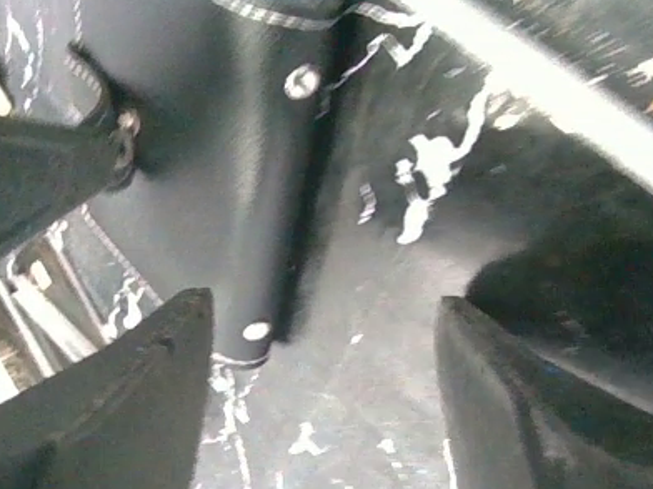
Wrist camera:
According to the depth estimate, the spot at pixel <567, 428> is 79 mm from the camera.
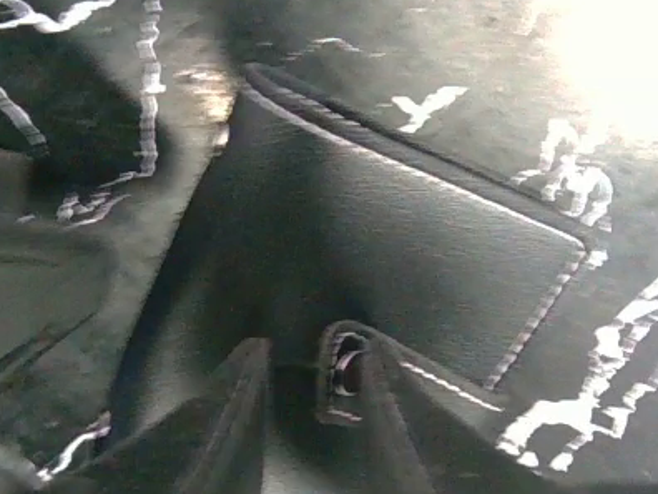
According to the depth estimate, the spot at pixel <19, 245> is 105 mm from the camera.
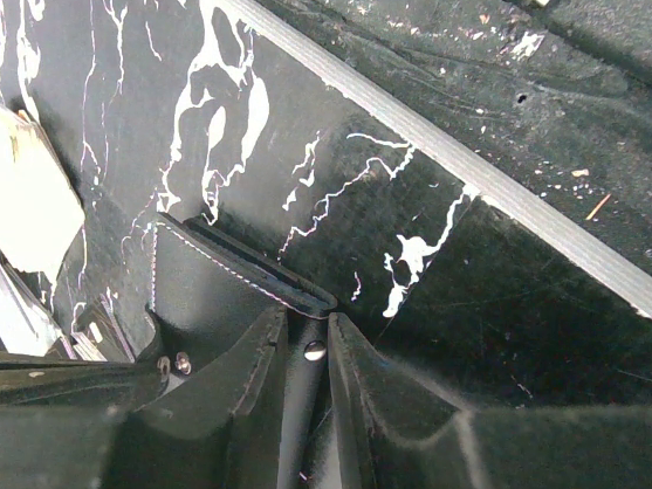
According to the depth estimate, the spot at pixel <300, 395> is 157 mm from the camera.
